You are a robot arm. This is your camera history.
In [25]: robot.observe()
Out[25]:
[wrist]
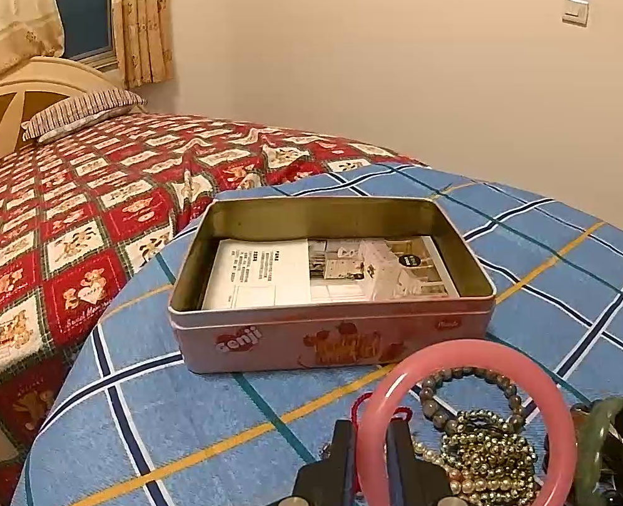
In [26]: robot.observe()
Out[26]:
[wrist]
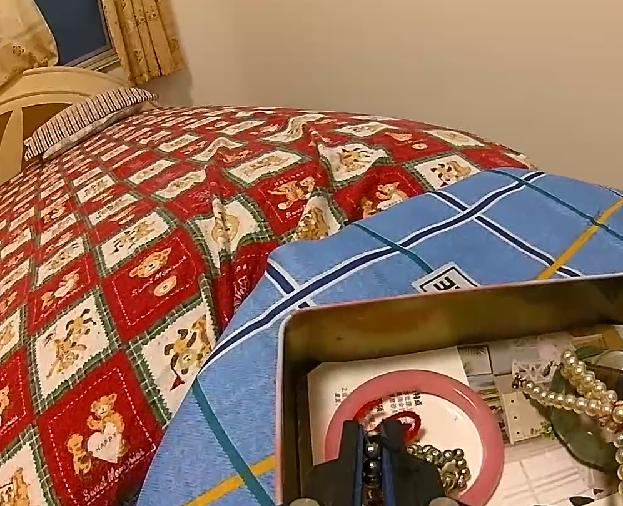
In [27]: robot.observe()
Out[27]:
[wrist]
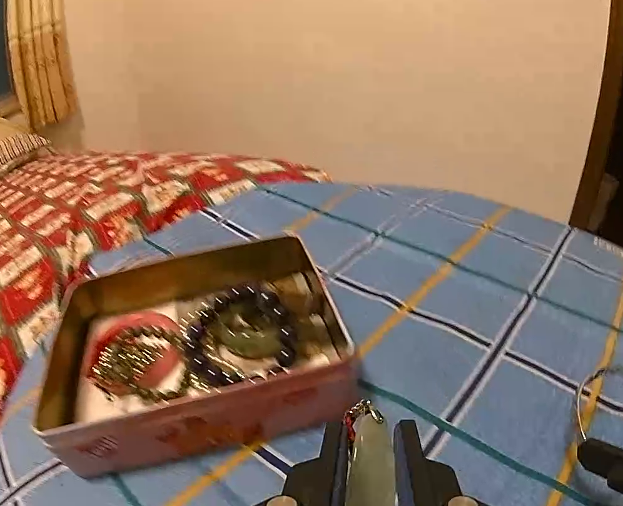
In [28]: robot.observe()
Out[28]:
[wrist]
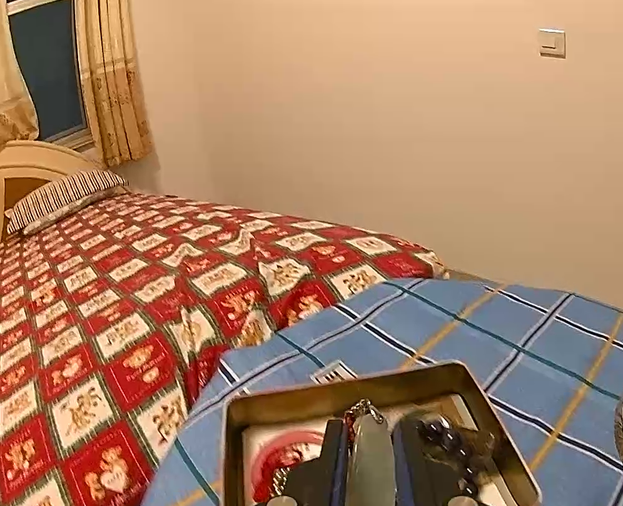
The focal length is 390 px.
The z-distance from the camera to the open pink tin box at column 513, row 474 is 20.2 cm.
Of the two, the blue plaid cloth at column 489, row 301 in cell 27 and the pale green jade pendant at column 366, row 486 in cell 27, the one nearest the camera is the pale green jade pendant.
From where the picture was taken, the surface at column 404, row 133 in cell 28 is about 143.0 cm away.
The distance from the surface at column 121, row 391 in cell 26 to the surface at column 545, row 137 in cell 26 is 133.7 cm.
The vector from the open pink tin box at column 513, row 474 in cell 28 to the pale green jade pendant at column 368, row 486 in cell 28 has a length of 17.7 cm.
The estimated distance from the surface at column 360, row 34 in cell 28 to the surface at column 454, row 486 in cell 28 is 162.9 cm.
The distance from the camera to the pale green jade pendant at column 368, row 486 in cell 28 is 9.8 cm.
